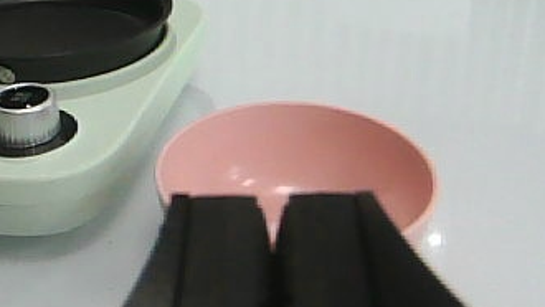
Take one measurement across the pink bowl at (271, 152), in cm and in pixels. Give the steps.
Physical span ~ 13.1 cm
Edge pixels: (156, 168), (435, 175)
Span in the image = sqrt((435 - 156)**2 + (175 - 168)**2) = 279 px
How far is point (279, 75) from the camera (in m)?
0.61
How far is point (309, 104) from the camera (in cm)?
44.1
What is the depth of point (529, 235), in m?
0.43
